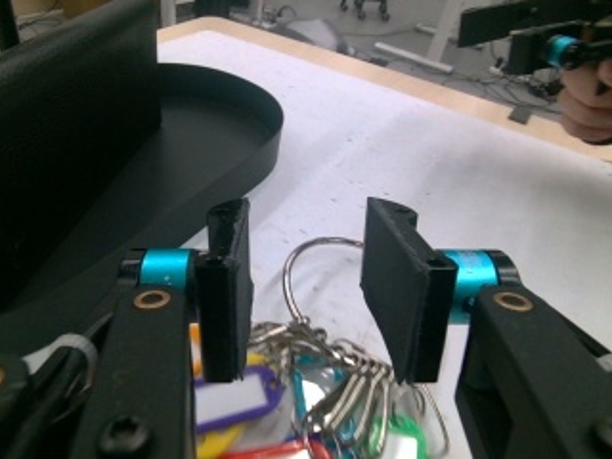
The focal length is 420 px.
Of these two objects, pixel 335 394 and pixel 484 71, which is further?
pixel 484 71

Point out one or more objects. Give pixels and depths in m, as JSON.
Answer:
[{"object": "wallet", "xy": [18, 134], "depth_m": 0.164}]

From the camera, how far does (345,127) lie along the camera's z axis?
371 millimetres

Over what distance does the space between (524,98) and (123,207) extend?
8.404 ft

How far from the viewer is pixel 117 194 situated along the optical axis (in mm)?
253

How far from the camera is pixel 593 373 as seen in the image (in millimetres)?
57

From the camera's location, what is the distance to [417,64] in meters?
2.504

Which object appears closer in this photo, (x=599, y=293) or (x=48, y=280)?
(x=48, y=280)

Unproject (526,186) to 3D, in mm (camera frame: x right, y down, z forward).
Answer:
(175, -34, 344)

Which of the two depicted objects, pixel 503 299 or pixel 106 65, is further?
pixel 106 65

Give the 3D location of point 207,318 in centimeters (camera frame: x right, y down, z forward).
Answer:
(-1.9, 1.7, 8.0)

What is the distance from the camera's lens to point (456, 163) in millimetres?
354

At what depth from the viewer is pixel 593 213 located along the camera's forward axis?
1.089 ft

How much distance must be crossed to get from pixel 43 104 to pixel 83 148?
4.3 cm

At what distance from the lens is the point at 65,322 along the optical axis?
6.73 inches

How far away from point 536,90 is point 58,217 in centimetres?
279.9

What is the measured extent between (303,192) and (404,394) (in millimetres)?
151

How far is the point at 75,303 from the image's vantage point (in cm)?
17.0
